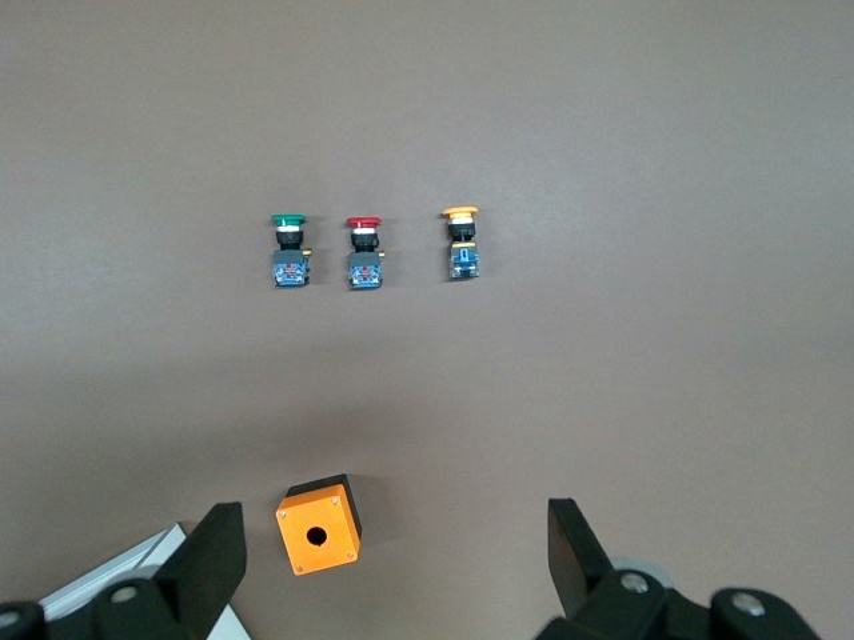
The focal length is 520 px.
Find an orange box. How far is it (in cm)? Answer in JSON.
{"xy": [318, 519], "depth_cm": 56.0}
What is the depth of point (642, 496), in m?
0.635
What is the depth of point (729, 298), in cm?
60.9
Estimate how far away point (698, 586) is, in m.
0.651
